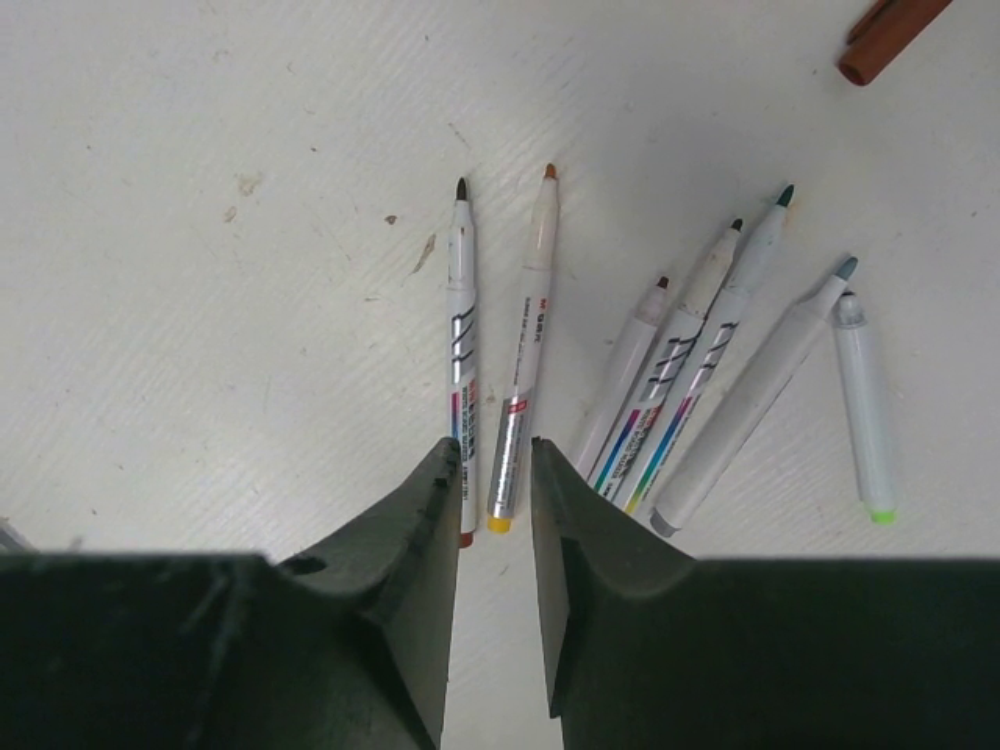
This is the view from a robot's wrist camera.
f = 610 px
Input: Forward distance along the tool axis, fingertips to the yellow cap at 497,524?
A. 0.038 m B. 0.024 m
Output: B.
